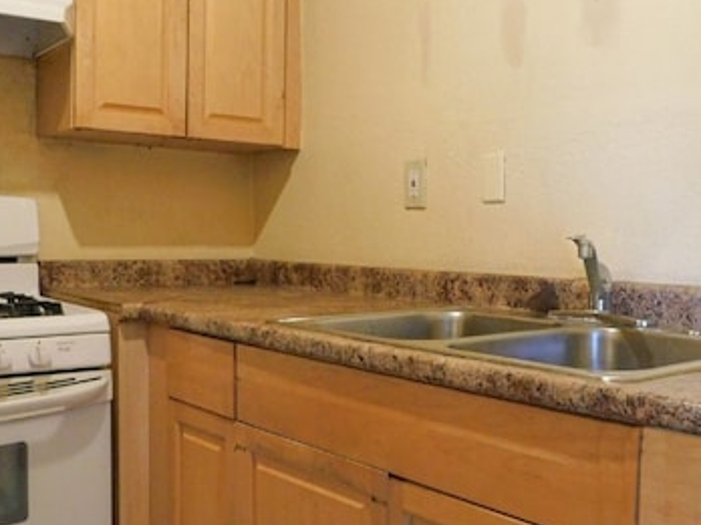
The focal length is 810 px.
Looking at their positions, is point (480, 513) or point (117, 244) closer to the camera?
point (480, 513)

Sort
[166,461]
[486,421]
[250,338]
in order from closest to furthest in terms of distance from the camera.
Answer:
[486,421]
[250,338]
[166,461]

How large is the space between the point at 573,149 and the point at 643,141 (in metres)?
0.17

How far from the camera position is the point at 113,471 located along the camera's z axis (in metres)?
1.89

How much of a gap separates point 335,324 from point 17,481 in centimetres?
73

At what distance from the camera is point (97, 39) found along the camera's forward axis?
6.79ft

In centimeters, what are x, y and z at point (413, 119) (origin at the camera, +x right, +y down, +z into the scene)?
(16, -36, 205)

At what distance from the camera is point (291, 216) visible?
8.24 feet

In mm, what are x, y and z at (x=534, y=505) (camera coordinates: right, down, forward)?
(226, 299, 974)

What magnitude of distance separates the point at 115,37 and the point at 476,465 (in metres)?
1.54

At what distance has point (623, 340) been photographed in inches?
57.1

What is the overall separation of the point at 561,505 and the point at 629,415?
0.16m

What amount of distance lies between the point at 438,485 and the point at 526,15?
1.09 m

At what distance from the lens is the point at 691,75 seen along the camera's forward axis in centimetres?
143

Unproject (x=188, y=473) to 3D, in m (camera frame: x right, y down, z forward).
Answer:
(-0.33, 0.44, 1.72)

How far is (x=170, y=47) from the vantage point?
2186mm

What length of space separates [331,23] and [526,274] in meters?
1.01

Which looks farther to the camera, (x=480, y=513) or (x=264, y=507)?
(x=264, y=507)

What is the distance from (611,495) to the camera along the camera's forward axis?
0.88 m

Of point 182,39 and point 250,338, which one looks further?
point 182,39

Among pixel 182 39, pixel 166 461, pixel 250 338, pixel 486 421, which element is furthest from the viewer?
pixel 182 39

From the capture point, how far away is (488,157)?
1.85 m

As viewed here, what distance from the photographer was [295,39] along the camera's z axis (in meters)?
2.42
